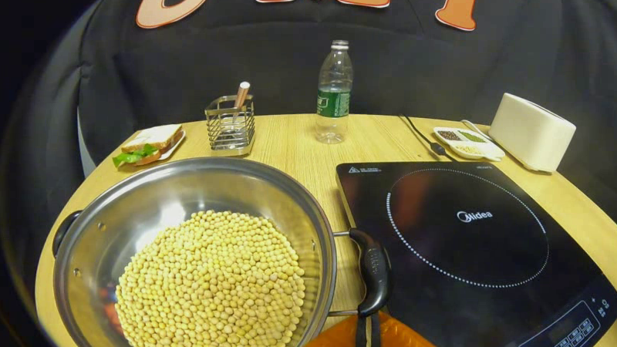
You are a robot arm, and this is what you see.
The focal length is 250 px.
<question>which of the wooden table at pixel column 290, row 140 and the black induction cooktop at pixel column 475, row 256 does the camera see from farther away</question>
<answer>the wooden table</answer>
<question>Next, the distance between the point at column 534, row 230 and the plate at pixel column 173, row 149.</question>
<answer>60.9 cm</answer>
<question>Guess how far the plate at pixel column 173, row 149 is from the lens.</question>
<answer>44.6 cm</answer>
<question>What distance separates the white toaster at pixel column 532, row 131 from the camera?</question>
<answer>37.2 cm</answer>
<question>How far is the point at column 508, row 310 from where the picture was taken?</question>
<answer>11.6 cm</answer>
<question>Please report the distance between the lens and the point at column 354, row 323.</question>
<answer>10.5 cm</answer>
